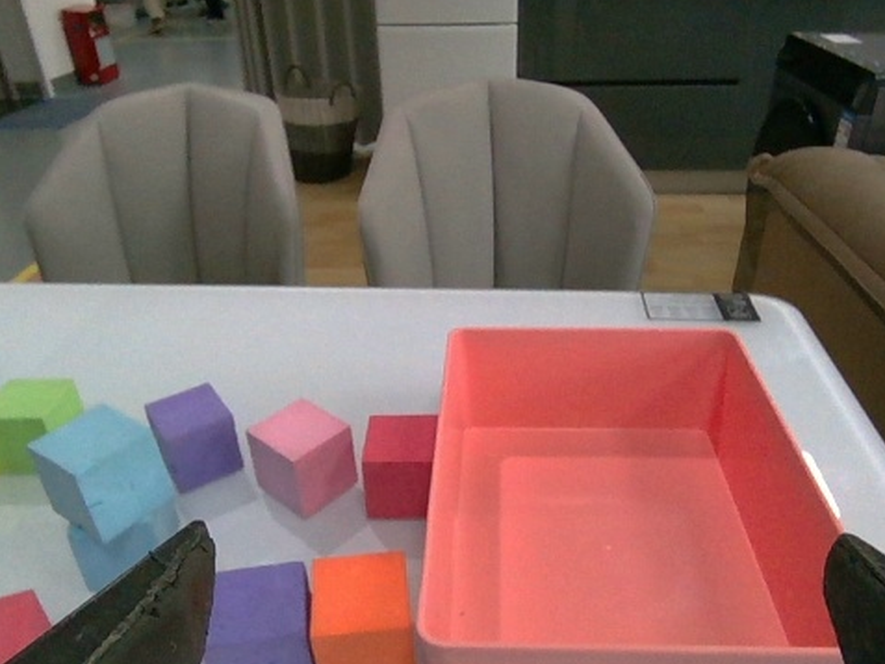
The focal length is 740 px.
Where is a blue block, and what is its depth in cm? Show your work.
Location: (101, 468)
Opposite edges: (50, 502), (155, 443)
Apparent span = sqrt((155 - 50)^2 + (502 - 443)^2) = 120 px
Physical span ≈ 8.2 cm
Distance from the camera = focal length * physical span / apparent span = 740 * 8.2 / 120 = 50.6 cm
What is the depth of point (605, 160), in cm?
108.7
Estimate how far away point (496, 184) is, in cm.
114.4
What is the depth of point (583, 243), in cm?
114.0
